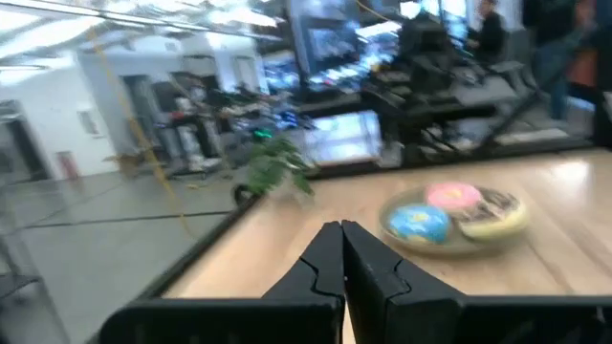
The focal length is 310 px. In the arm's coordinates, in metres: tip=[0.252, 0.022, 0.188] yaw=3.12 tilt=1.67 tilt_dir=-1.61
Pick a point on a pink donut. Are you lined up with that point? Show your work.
Pink donut: at (451, 196)
Going straight down, the gripper lands: below the picture
Gap right in the picture ≈ 0.182 m
Gap up in the picture ≈ 0.343 m
Picture right, in the arm's axes = (cos(yaw), sin(yaw)) = (cos(3.12), sin(3.12)) = (-1.000, 0.022)
Picture up, in the arm's axes = (-sin(yaw), cos(yaw)) = (-0.022, -1.000)
Move = gap right * picture right + gap up * picture up = 0.182 * (-1.000, 0.022) + 0.343 * (-0.022, -1.000) = (-0.190, -0.339) m
Target = tip + move = (0.252, 0.022) + (-0.190, -0.339) = (0.062, -0.317) m
Length of the move = sqrt((-0.190)^2 + (-0.339)^2) = 0.389 m
Lined up (within 0.02 m)? 0.389 >= 0.02, so no
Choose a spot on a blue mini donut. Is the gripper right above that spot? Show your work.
Blue mini donut: at (419, 223)
Going straight down, the gripper lands: below the picture
Gap right in the picture ≈ 0.116 m
Gap up in the picture ≈ 0.297 m
Picture right, in the arm's axes = (cos(yaw), sin(yaw)) = (cos(3.12), sin(3.12)) = (-1.000, 0.022)
Picture up, in the arm's axes = (-sin(yaw), cos(yaw)) = (-0.022, -1.000)
Move = gap right * picture right + gap up * picture up = 0.116 * (-1.000, 0.022) + 0.297 * (-0.022, -1.000) = (-0.123, -0.294) m
Target = tip + move = (0.252, 0.022) + (-0.123, -0.294) = (0.129, -0.272) m
Length of the move = sqrt((-0.123)^2 + (-0.294)^2) = 0.319 m
Lined up (within 0.02 m)? 0.319 >= 0.02, so no
